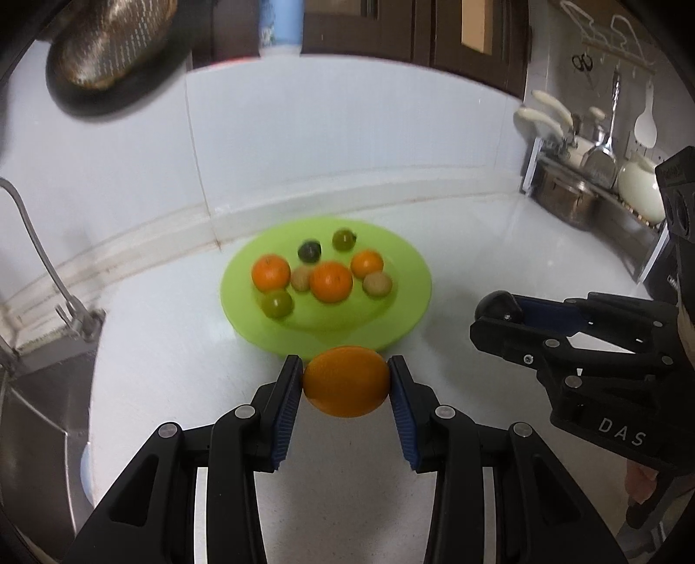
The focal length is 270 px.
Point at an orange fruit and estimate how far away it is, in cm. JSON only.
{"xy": [345, 380], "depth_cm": 9.8}
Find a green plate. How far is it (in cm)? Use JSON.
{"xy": [408, 304], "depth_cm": 24.4}
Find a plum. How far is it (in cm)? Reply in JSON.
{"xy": [498, 306], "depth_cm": 13.0}
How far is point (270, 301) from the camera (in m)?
0.229
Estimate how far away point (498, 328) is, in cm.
11.8
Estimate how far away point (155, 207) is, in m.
0.279
